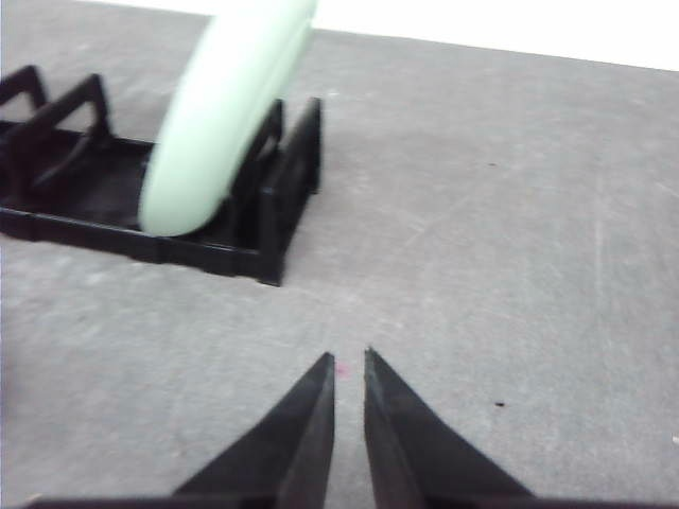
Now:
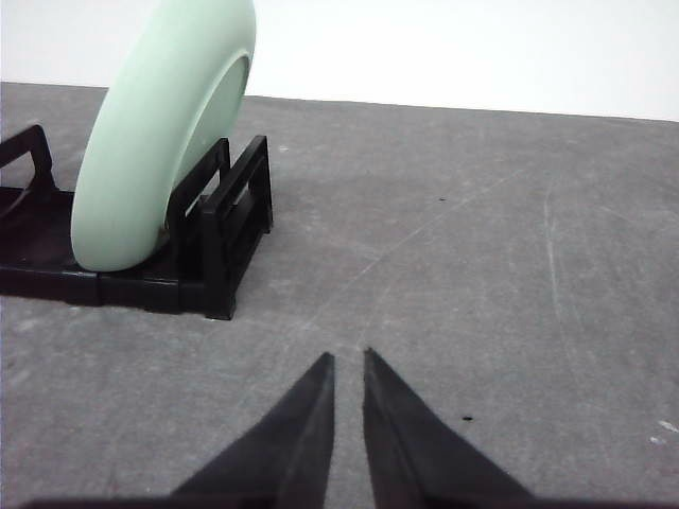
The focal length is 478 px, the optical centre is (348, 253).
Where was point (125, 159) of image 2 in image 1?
[194, 148]
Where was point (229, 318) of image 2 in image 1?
[279, 285]
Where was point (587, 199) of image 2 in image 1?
[645, 174]
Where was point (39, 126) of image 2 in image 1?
[97, 75]
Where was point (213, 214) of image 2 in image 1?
[271, 193]
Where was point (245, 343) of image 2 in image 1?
[294, 311]
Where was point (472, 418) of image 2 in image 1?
[504, 404]
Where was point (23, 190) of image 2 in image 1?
[82, 135]
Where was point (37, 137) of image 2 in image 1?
[96, 86]
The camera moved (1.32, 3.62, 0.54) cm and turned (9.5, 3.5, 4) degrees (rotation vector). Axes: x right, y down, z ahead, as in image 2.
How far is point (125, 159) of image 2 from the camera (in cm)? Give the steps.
Same point in image 1: (194, 148)
Lens distortion: small
Corrected for the turn = (194, 148) rotated by (-9.5, -3.5, -4) degrees = (160, 239)
Parallax in y = 239 - 159 = 80 px
Pixels from centre = 239 - 253 = -14 px
Depth = (focal length * move down - pixels from centre * move ahead) / parallax = (478 * 3.62 - (-14) * 0.54) / 80 = (1730.36 - (-7.56)) / 80 = 1737.92 / 80 = 21.7 cm
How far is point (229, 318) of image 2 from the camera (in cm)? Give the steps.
Same point in image 1: (279, 285)
Lens distortion: small
Corrected for the turn = (279, 285) rotated by (-9.5, -3.5, -4) degrees = (252, 373)
Parallax in y = 373 - 318 = 55 px
Pixels from centre = 373 - 253 = 120 px
Depth = (focal length * move down - pixels from centre * move ahead) / parallax = (478 * 3.62 - 120 * 0.54) / 55 = (1730.36 - 64.8) / 55 = 1665.56 / 55 = 30.3 cm
